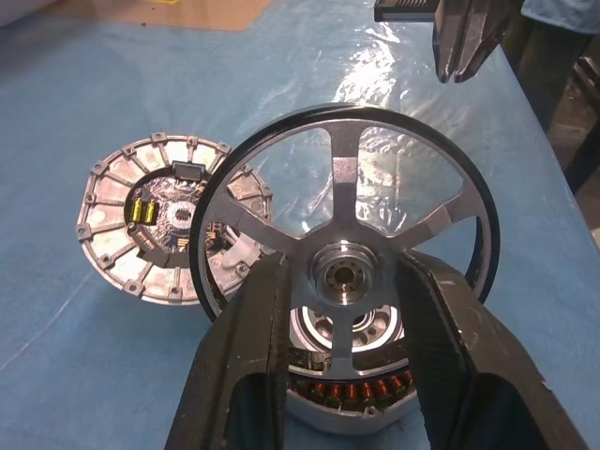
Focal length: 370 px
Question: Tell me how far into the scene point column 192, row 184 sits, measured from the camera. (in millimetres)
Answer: 190 millimetres

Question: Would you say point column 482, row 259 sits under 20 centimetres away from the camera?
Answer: yes

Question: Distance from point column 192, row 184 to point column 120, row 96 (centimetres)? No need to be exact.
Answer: 27 centimetres

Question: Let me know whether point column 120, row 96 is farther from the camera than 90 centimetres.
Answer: no

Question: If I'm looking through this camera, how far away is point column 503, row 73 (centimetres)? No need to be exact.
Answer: 45 centimetres

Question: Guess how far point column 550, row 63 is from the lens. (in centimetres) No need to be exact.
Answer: 79 centimetres

